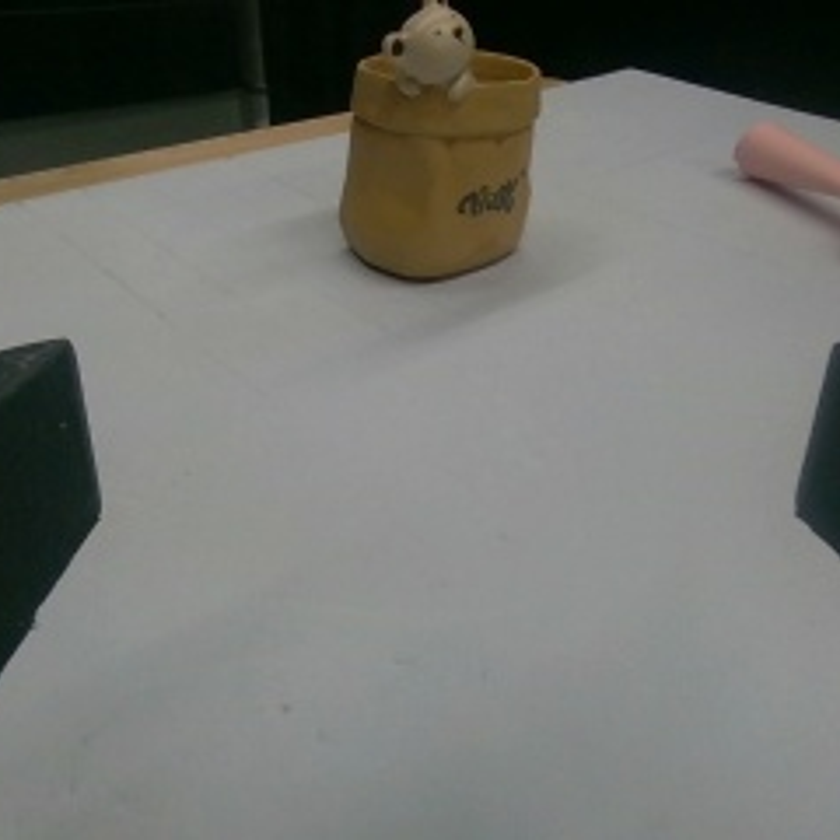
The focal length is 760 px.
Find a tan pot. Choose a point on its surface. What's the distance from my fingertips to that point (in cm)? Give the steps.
Where the fingertips would meet: at (444, 388), depth ≈ 10.8 cm
Tan pot: at (432, 211), depth ≈ 30.1 cm
Ahead = object depth - fingertip depth = 30.1 - 10.8 = 19.3 cm
Right of the fingertips ≈ 0.4 cm
Down from the fingertips ≈ -7.8 cm
Total distance = sqrt(ahead^2 + right^2 + down^2) = sqrt(19.3^2 + 0.4^2 + (-7.8)^2) = 20.8 cm
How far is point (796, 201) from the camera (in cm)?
42.2
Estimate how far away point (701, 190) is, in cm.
42.7
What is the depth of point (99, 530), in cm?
19.8
